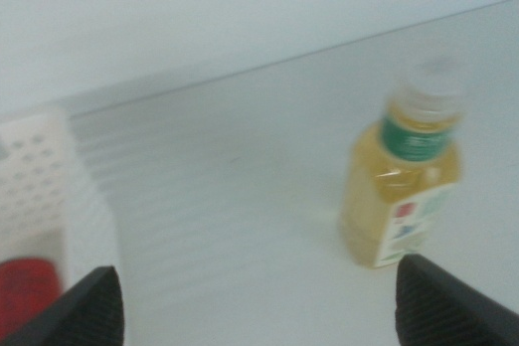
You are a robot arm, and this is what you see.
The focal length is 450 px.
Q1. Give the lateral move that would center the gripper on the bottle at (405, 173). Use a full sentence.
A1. Measured sideways from the fingers, the position of the bottle at (405, 173) is 9 cm to the right.

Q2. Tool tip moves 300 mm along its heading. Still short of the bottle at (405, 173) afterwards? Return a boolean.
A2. false

